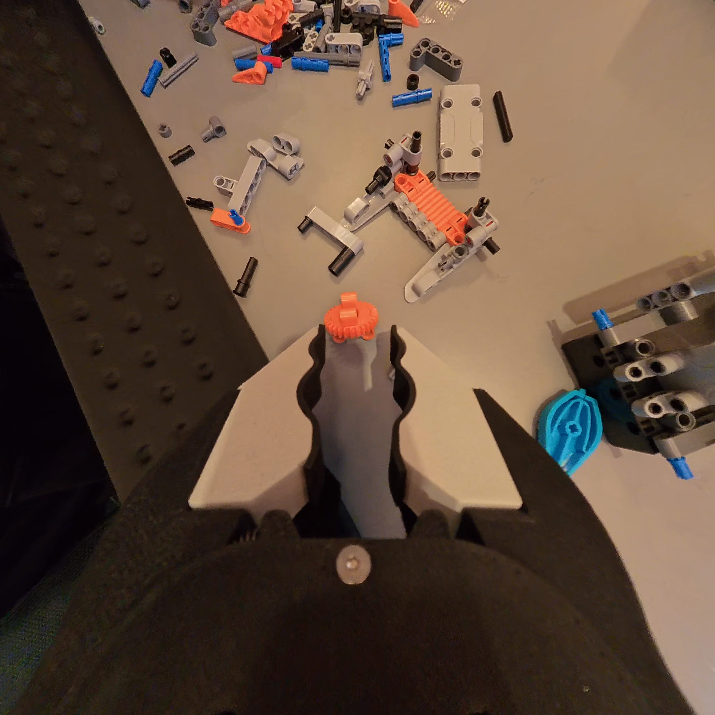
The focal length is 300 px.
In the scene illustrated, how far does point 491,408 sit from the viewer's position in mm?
86

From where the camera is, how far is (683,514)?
147mm

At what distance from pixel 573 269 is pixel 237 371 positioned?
0.192 metres

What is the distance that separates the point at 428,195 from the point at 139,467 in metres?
0.214

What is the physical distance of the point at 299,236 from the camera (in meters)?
0.183

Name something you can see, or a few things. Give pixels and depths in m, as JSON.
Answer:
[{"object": "orange gear", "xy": [350, 319], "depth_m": 0.153}, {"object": "orange-and-grey sub-assembly", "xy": [429, 209], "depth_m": 0.172}, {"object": "grey table", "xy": [580, 155], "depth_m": 0.175}]

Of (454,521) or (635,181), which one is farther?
(635,181)

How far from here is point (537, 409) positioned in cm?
15.9

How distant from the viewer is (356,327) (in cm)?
15.3

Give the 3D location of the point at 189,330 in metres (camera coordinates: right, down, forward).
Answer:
(-0.089, -0.014, 0.159)

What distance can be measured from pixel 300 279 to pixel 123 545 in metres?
0.149

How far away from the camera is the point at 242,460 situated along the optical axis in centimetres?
7.1

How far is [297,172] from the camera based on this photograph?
188mm

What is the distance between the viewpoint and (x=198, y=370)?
0.155m

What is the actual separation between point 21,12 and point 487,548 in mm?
378

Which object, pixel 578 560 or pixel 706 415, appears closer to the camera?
pixel 578 560

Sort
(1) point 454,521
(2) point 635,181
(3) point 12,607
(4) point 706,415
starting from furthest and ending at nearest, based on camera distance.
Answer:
(3) point 12,607 → (2) point 635,181 → (4) point 706,415 → (1) point 454,521

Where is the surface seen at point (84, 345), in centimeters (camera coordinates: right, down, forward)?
(-14.8, -0.7, 16.3)
